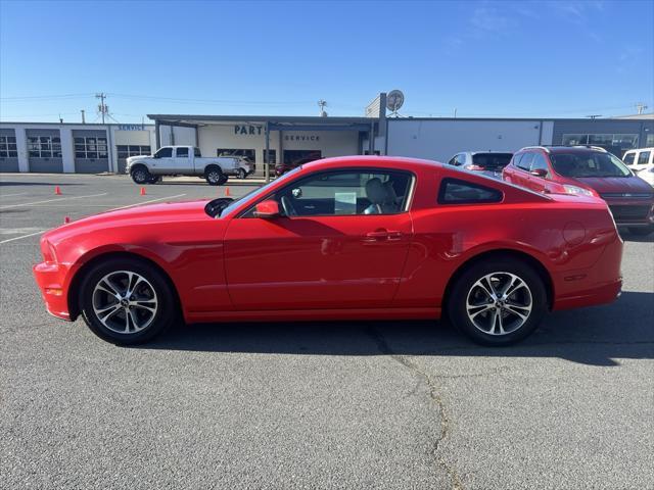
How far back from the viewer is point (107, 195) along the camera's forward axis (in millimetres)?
19109

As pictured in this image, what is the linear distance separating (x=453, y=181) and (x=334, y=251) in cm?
117

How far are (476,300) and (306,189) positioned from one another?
5.54 feet

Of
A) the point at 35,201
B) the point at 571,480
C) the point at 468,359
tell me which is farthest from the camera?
the point at 35,201

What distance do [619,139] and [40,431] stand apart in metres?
38.5

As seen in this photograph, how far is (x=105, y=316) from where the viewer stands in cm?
378

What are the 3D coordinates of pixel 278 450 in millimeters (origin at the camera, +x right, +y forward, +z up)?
(-262, 2506, -1111)

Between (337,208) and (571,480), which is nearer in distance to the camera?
(571,480)

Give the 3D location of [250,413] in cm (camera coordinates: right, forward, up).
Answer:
(-47, 286, -104)

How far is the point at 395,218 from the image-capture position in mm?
3725

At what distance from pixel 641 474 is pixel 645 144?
37278 mm

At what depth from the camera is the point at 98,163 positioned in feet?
143

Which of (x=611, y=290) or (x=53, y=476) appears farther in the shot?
(x=611, y=290)

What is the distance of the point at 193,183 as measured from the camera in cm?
2984

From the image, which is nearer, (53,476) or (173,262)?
(53,476)

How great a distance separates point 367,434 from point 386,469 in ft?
1.01

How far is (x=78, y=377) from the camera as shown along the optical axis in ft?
10.8

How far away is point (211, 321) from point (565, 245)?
2.96 meters

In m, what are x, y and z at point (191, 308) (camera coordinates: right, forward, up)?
(-1.09, 3.75, -0.52)

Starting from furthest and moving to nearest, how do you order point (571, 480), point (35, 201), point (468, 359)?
point (35, 201) → point (468, 359) → point (571, 480)

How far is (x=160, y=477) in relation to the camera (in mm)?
2293

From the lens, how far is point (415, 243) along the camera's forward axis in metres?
3.67

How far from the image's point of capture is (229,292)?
3699mm
